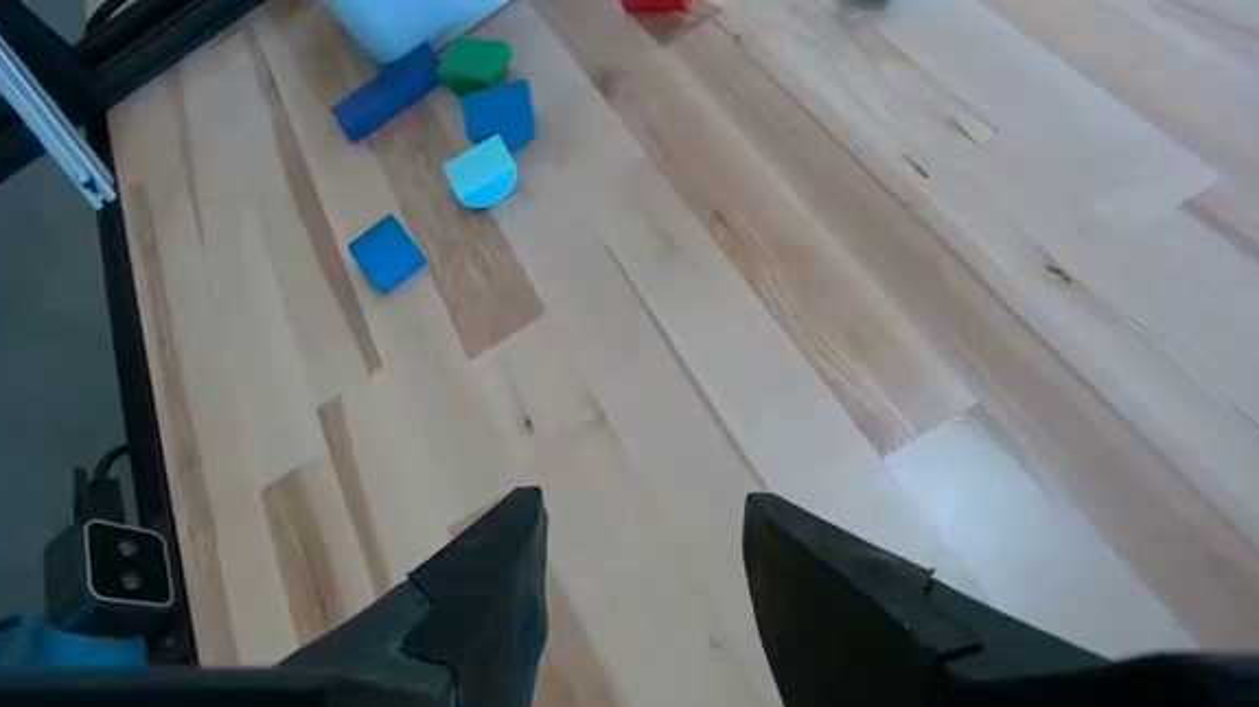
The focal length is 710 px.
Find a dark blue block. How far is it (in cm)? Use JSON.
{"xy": [406, 79], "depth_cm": 44.5}
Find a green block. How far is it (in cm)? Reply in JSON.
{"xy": [474, 64], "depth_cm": 41.9}
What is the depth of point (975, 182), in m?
0.311
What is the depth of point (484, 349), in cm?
36.0
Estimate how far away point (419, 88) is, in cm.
44.8
